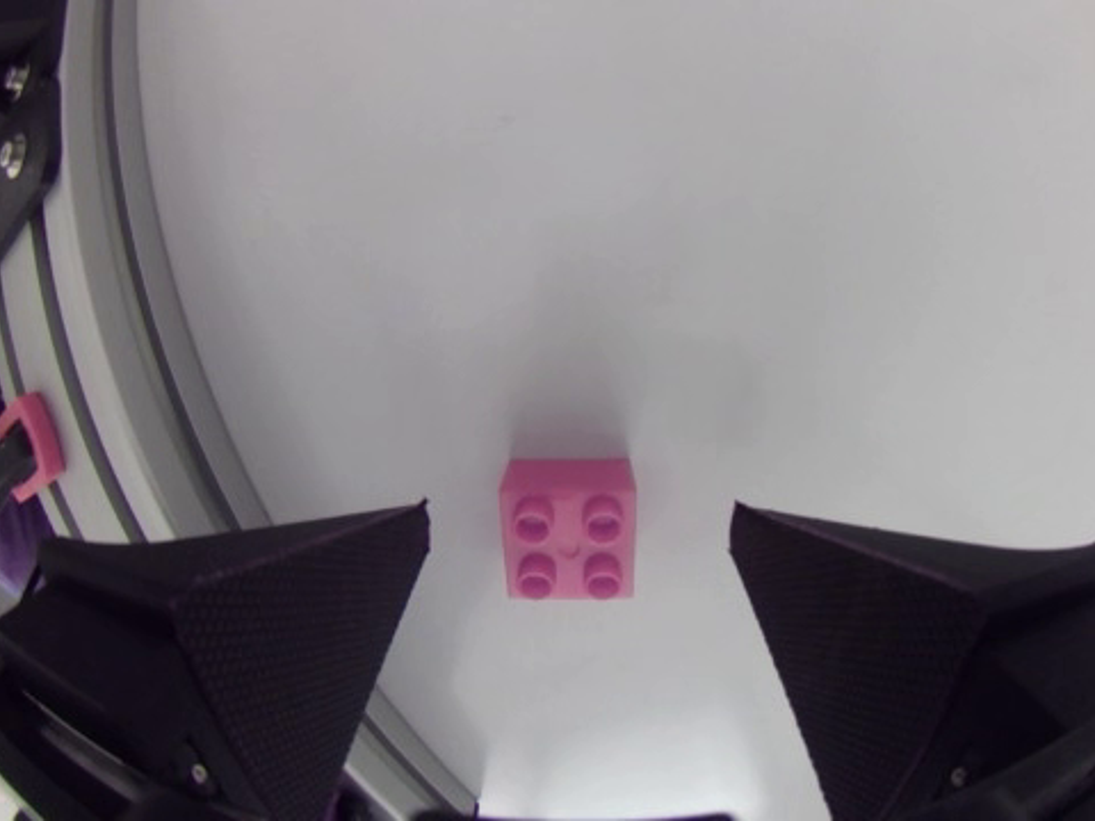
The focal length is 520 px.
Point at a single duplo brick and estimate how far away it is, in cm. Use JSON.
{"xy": [569, 530], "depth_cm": 11.6}
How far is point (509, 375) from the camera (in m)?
0.129
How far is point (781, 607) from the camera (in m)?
0.083
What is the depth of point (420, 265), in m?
0.122
